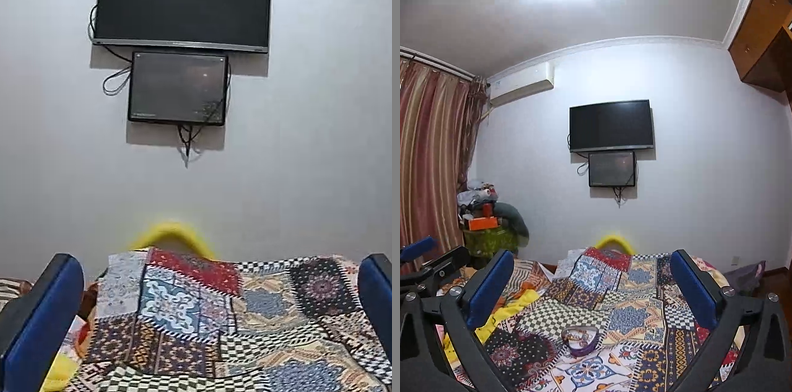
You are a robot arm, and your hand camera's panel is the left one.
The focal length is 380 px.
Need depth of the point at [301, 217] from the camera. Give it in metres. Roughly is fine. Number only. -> 1.67
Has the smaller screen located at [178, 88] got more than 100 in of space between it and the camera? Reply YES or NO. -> NO
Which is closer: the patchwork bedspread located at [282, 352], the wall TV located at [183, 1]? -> patchwork bedspread
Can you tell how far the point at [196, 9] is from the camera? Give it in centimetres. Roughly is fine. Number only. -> 142
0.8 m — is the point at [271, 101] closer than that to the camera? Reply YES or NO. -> NO
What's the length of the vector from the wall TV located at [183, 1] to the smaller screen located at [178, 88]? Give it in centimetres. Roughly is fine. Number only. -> 37
